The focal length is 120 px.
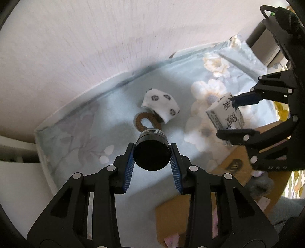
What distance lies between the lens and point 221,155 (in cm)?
19.8

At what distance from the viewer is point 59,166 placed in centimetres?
20.0

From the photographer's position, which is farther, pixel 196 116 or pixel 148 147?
pixel 196 116

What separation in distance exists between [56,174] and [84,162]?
0.099m

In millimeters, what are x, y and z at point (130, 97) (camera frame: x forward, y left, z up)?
(239, 43, 59)

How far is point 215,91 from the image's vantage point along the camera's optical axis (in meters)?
0.239

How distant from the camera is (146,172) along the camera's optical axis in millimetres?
199

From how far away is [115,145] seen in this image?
214mm

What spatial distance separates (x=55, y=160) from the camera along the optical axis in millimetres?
203

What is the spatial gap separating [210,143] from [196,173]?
0.157 metres

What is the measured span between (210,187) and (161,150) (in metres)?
0.055

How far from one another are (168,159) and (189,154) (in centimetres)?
11.0

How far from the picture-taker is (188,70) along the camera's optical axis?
0.257 metres

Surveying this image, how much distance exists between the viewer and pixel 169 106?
0.200 metres

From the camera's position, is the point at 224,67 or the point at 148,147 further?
the point at 224,67

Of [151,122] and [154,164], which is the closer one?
[154,164]

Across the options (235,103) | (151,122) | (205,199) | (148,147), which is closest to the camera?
(205,199)

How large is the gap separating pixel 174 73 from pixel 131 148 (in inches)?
8.58

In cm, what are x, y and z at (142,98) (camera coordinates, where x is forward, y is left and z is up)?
(23.8, 1.9, 5.8)

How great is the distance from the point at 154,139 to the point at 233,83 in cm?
29.1

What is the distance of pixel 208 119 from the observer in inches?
8.68

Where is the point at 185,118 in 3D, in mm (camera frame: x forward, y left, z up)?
(223, -67, 15)

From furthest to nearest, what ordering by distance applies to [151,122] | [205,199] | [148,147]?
1. [151,122]
2. [148,147]
3. [205,199]
